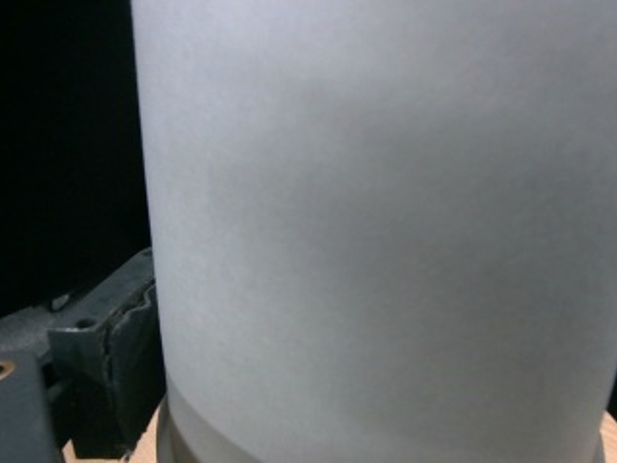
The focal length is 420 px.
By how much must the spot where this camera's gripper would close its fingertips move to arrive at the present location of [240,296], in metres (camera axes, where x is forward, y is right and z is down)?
(-0.058, -0.025, 0.002)

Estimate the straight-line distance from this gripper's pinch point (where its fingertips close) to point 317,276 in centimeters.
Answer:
6.5

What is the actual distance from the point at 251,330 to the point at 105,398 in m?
0.032

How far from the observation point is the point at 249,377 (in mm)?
57

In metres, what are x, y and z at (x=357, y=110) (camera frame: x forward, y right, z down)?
(0.042, 0.005, -0.012)

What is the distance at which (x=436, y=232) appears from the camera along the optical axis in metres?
0.044

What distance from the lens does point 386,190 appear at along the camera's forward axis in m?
0.043

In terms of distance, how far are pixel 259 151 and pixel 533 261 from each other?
0.033 m

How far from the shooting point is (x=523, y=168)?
0.137 ft

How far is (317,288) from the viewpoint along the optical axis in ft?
0.161

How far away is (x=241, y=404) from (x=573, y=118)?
5.4 centimetres

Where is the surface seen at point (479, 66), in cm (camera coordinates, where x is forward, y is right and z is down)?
(3.9, 1.6, -1.6)

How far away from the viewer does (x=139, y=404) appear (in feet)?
0.244

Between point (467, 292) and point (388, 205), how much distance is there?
0.045 ft

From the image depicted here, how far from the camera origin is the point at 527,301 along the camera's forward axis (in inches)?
1.87

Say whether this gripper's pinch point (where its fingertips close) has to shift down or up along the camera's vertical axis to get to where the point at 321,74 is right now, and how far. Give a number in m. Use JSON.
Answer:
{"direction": "up", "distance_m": 0.022}

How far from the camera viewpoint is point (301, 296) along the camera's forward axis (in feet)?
0.165

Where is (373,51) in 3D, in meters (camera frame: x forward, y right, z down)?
(0.040, 0.006, -0.017)

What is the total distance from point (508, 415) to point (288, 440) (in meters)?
0.029

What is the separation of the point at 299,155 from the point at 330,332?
0.84 inches

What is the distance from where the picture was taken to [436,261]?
0.149 ft
